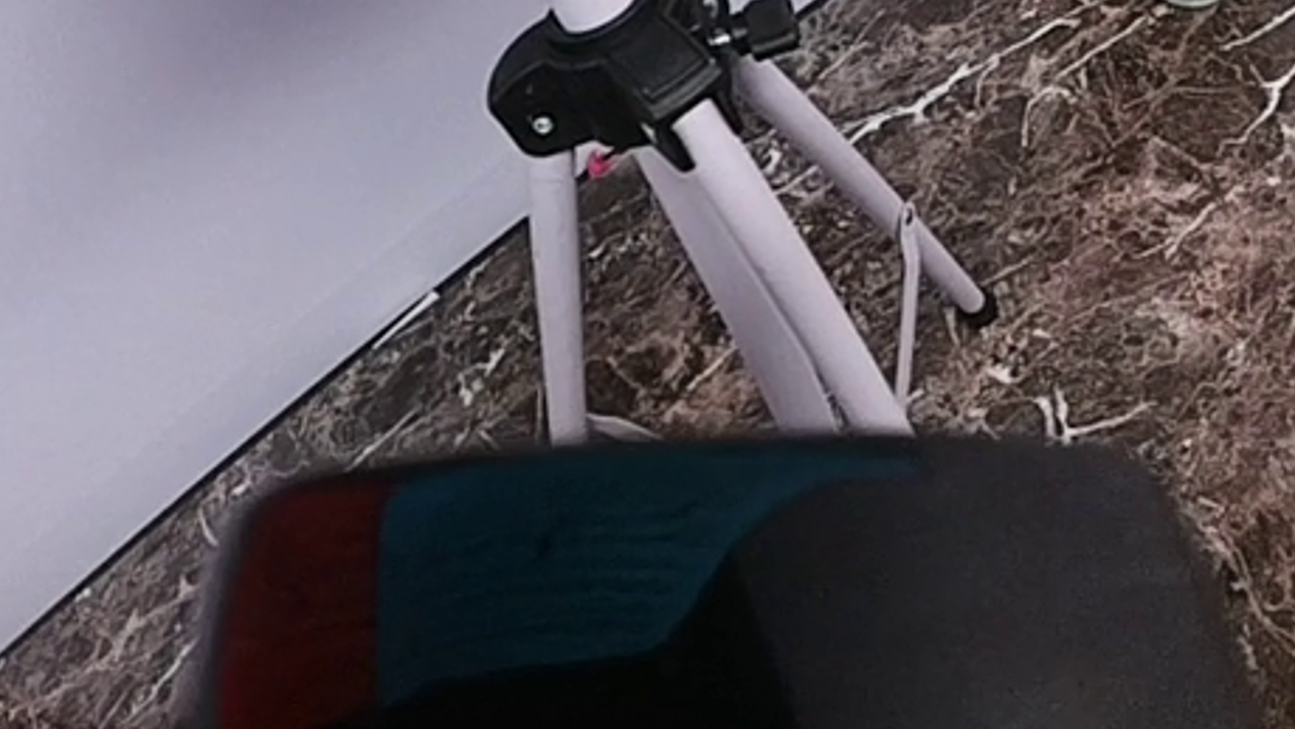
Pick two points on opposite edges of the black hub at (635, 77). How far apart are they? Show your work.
True size ≈ 5.7 cm
Edges: (534, 156), (728, 6)
Apparent size = sqrt((728 - 534)^2 + (156 - 6)^2) = 245 px
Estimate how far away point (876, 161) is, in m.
0.563
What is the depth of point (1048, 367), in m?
0.433
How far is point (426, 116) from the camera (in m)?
0.626
